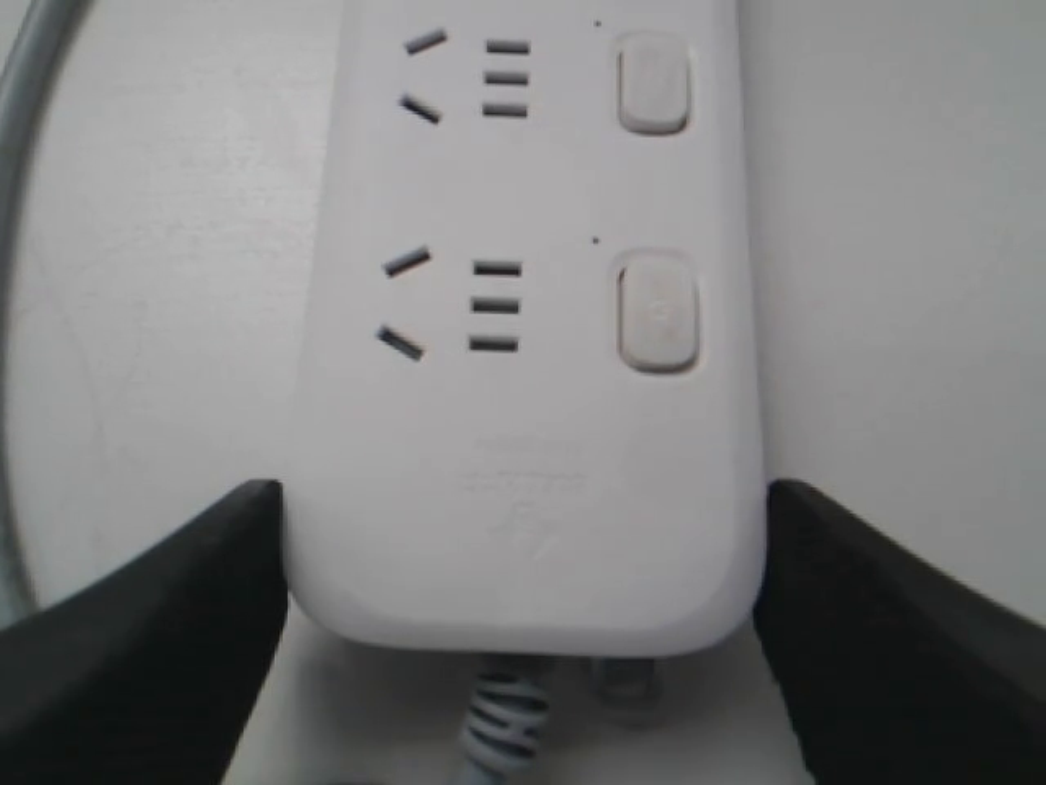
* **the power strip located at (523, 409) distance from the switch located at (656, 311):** 2.5 centimetres
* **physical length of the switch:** 1.9 centimetres
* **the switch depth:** 12.2 centimetres
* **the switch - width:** 1.2 centimetres
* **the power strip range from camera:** 11.6 centimetres
